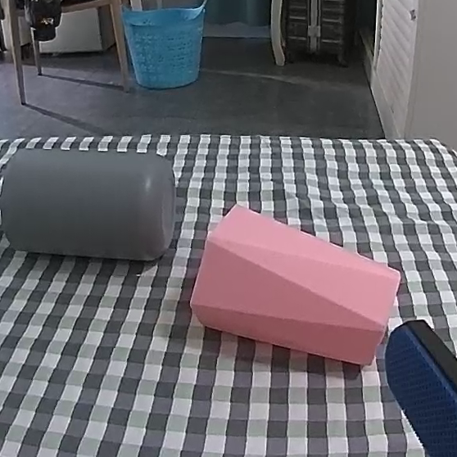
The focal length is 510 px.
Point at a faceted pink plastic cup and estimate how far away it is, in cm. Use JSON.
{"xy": [293, 294], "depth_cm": 22.8}
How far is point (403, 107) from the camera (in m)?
1.233
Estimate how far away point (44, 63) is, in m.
2.550
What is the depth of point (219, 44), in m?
2.576
